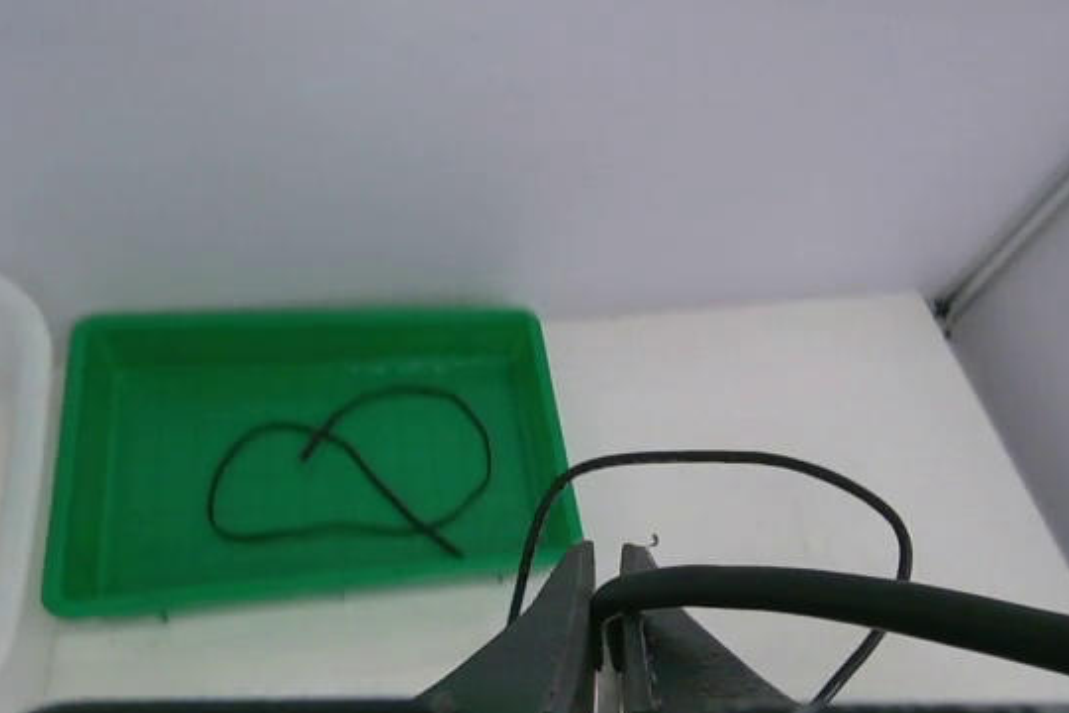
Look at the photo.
front-most of the green tray at (167, 389), the white basket at (16, 488): The white basket
the green tray at (167, 389) longest dimension: 36.7 cm
